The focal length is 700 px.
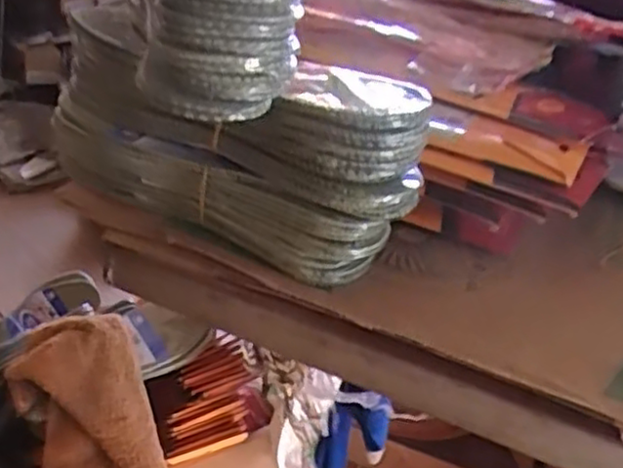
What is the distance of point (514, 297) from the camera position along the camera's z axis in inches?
14.90

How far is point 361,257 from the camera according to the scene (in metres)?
0.355

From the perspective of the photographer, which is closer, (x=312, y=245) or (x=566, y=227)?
(x=312, y=245)

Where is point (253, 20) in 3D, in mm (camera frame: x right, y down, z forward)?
(-24, -84, 279)

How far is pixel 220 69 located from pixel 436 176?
158 mm

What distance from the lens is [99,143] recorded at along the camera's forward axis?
0.399 metres

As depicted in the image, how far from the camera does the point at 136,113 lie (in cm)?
38.0

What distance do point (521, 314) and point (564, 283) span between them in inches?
1.92

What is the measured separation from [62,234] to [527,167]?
1517mm

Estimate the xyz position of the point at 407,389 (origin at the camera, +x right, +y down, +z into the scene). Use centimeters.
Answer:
(4.7, 7.8, 35.6)

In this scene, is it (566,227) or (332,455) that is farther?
(332,455)

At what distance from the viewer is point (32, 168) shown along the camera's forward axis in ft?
6.435

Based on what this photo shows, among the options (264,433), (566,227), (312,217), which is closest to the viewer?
(312,217)

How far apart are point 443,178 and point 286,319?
121 mm

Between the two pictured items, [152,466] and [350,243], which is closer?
[350,243]

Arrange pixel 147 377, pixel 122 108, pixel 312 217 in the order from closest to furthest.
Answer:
pixel 312 217
pixel 122 108
pixel 147 377

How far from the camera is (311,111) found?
0.326 metres

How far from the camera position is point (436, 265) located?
1.305 ft

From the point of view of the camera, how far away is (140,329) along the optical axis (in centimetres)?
81.5

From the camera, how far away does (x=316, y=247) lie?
1.145ft

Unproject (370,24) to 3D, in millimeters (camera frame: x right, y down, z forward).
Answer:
(42, -156, 545)

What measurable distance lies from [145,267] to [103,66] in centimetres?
11.9

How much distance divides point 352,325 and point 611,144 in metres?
0.242
